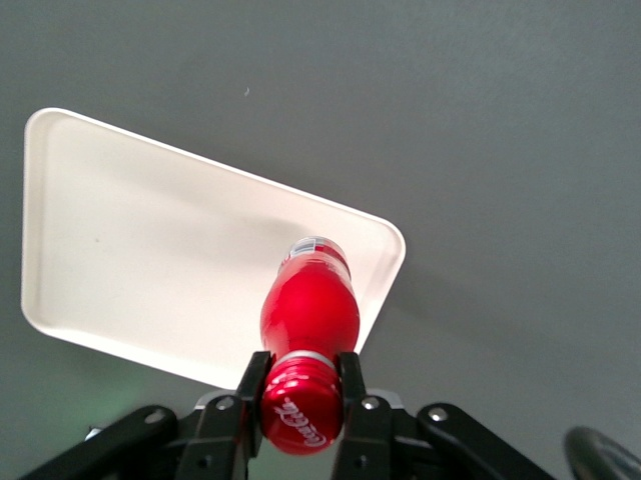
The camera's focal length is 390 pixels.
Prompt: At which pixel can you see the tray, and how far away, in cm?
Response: x=131, y=251, 40 centimeters

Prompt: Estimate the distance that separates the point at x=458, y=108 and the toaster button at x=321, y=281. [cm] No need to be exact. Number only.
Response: not in view

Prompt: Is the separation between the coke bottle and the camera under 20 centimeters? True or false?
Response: true

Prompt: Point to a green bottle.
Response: no green bottle visible

